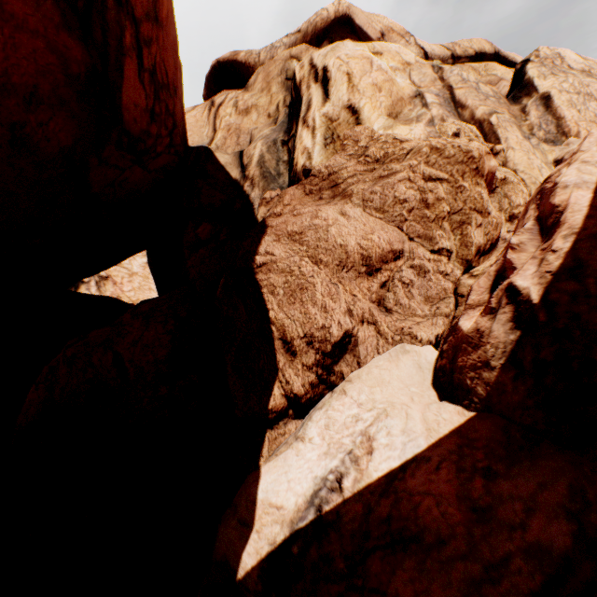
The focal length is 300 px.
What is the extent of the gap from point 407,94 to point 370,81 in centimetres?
142

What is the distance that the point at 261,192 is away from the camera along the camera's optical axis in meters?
7.18

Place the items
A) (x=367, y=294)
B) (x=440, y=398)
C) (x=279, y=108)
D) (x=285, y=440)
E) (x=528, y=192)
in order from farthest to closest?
(x=279, y=108)
(x=528, y=192)
(x=367, y=294)
(x=285, y=440)
(x=440, y=398)

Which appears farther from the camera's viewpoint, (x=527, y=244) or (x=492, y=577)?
(x=527, y=244)

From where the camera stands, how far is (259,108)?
926 cm

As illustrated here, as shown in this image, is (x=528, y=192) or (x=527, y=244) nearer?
(x=527, y=244)

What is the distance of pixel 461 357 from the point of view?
2.86 meters

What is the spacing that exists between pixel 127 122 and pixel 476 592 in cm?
733

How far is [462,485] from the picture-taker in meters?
2.22

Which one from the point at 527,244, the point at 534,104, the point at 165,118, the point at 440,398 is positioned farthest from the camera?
the point at 534,104

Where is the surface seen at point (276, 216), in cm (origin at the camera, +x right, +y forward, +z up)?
(-42, 567, 155)

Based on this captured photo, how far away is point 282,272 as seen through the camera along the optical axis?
171 inches

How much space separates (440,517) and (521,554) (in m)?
0.48

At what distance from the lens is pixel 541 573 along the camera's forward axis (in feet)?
5.65

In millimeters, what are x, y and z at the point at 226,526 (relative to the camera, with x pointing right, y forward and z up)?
(-727, 3002, -2294)

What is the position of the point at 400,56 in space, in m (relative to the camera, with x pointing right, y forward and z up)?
(2.87, 8.39, 6.80)

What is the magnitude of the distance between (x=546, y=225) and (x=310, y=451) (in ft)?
10.3

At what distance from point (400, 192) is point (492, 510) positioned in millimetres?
3926

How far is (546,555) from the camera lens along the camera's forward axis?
5.74 feet

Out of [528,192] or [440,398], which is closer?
[440,398]

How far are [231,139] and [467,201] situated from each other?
23.4 feet

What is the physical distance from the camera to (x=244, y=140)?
885 centimetres

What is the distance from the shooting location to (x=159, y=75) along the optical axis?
5730 mm
